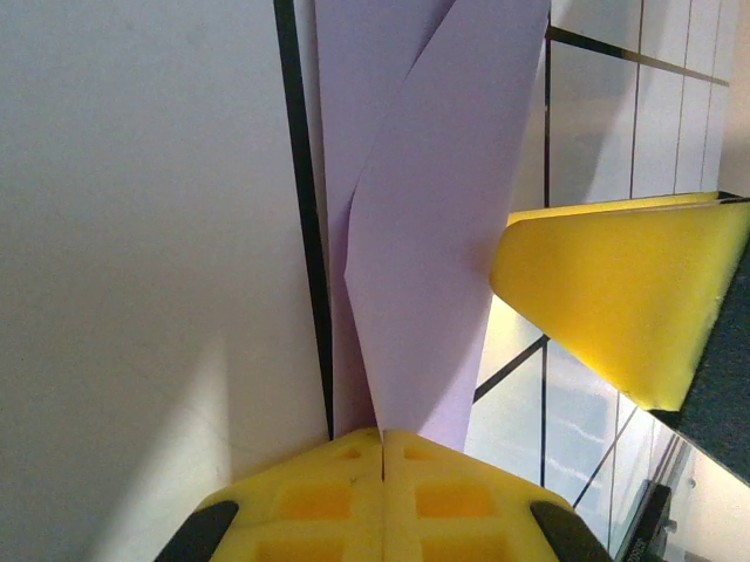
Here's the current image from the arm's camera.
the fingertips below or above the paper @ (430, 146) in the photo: below
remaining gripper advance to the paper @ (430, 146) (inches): 1.3
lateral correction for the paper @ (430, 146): right
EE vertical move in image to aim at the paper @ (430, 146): up
